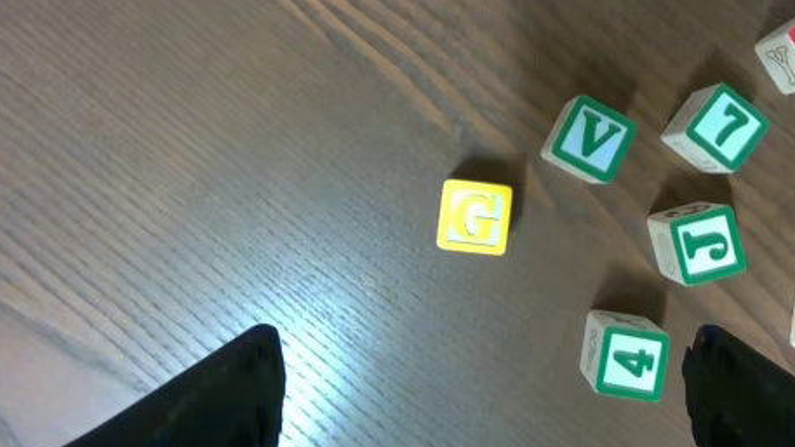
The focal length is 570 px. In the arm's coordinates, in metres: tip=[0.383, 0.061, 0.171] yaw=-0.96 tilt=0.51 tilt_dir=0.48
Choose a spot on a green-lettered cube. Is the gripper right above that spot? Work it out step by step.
Green-lettered cube: pixel (625, 346)
Spot straight below the gripper: (451, 255)
Gap right in the picture ≈ 0.076 m
Gap up in the picture ≈ -0.040 m
Picture right, in the arm's axes = (cos(yaw), sin(yaw)) = (cos(-0.96), sin(-0.96)) = (0.574, -0.819)
Picture up, in the arm's axes = (-sin(yaw), cos(yaw)) = (0.819, 0.574)
Move = gap right × picture right + gap up × picture up = 0.076 × (0.574, -0.819) + (-0.040) × (0.819, 0.574) = (0.011, -0.085) m
Goal = tip + move = (0.383, 0.061) + (0.011, -0.085) = (0.394, -0.024) m
Distance to move = √(0.011² + (-0.085)²) = 0.086 m
Lined up (within 0.02 m)? 0.086 ≥ 0.02, so no
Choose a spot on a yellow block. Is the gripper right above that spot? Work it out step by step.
Yellow block: pixel (474, 216)
Spot straight below the gripper: (451, 255)
Gap right in the picture ≈ 0.009 m
Gap up in the picture ≈ 0.017 m
Picture right, in the arm's axes = (cos(yaw), sin(yaw)) = (cos(-0.96), sin(-0.96)) = (0.574, -0.819)
Picture up, in the arm's axes = (-sin(yaw), cos(yaw)) = (0.819, 0.574)
Move = gap right × picture right + gap up × picture up = 0.009 × (0.574, -0.819) + 0.017 × (0.819, 0.574) = (0.019, 0.002) m
Goal = tip + move = (0.383, 0.061) + (0.019, 0.002) = (0.402, 0.063) m
Distance to move = √(0.019² + 0.002²) = 0.019 m
Lined up (within 0.02 m)? 0.019 < 0.02, so yes
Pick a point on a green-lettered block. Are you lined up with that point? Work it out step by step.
Green-lettered block: pixel (590, 138)
Spot straight below the gripper: (451, 255)
Gap right in the picture ≈ 0.060 m
Gap up in the picture ≈ 0.052 m
Picture right, in the arm's axes = (cos(yaw), sin(yaw)) = (cos(-0.96), sin(-0.96)) = (0.574, -0.819)
Picture up, in the arm's axes = (-sin(yaw), cos(yaw)) = (0.819, 0.574)
Move = gap right × picture right + gap up × picture up = 0.060 × (0.574, -0.819) + 0.052 × (0.819, 0.574) = (0.077, -0.019) m
Goal = tip + move = (0.383, 0.061) + (0.077, -0.019) = (0.460, 0.042) m
Distance to move = √(0.077² + (-0.019)²) = 0.079 m
Lined up (within 0.02 m)? 0.079 ≥ 0.02, so no
